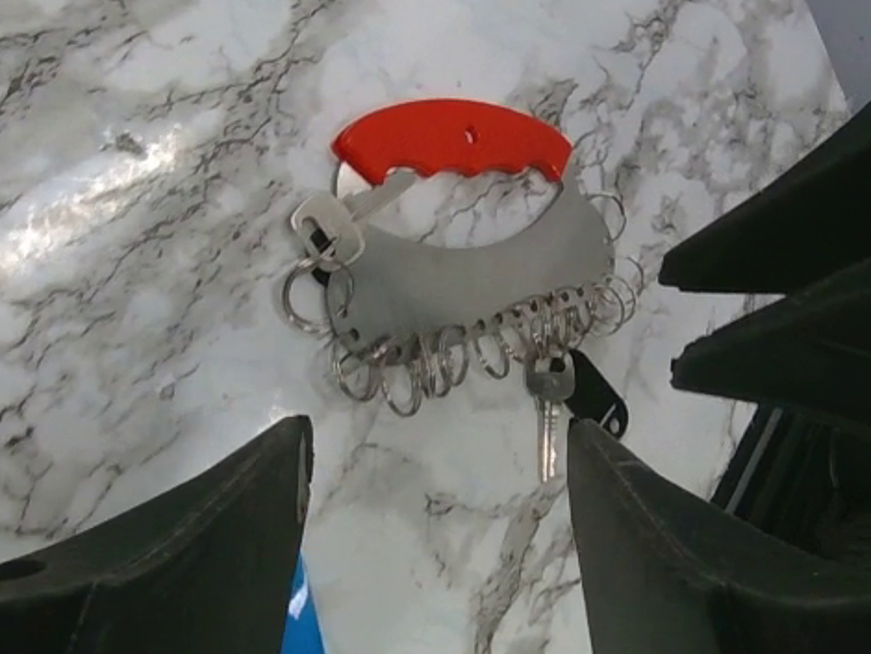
- Could you work out how far sideways the hand has to go to line up with the silver key at (551, 371) in cm?
- right by 4.0cm
- How far does the red handle sit from the gripper fingertips in cm?
- 15.3cm
- If the gripper moves 5.5cm in the direction it points, is it still short of the silver key at (551, 371), or not?
- yes
